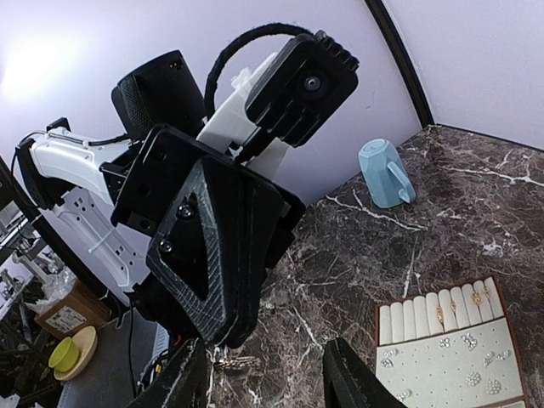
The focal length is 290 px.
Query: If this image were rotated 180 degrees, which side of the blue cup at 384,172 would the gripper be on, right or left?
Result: right
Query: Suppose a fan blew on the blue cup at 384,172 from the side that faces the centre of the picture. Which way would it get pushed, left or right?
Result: right
